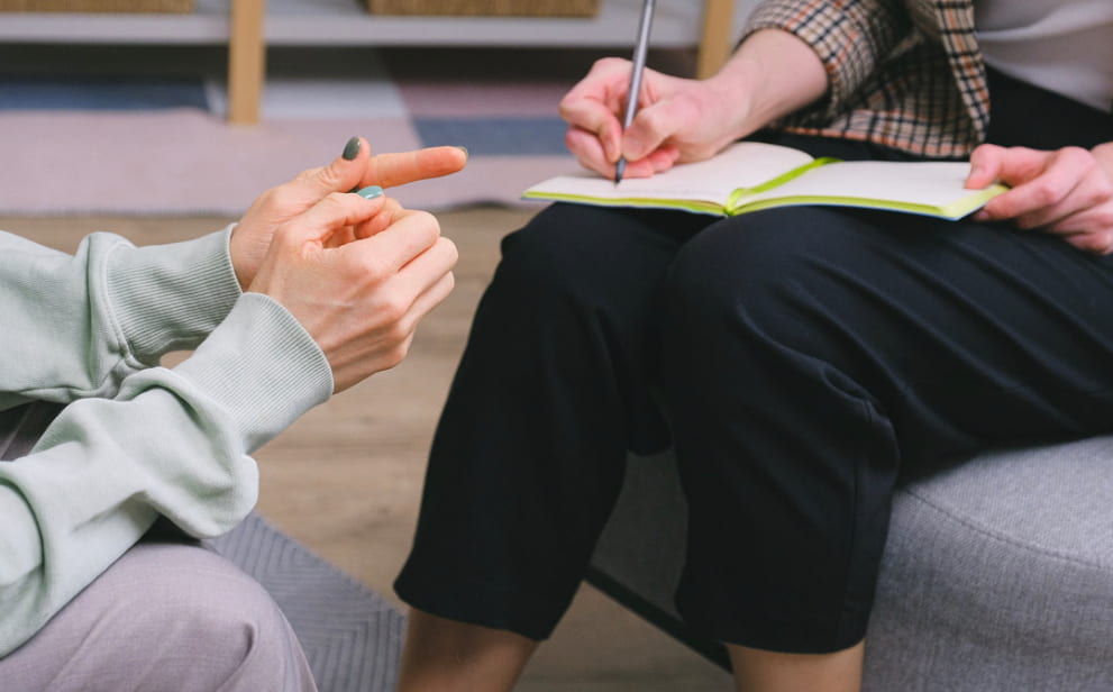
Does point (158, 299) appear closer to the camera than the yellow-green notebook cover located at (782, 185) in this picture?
Yes
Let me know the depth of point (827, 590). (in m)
1.11 m
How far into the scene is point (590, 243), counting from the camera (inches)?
47 in
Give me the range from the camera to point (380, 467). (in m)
1.58 m
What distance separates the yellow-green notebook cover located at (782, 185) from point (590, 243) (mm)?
120 mm
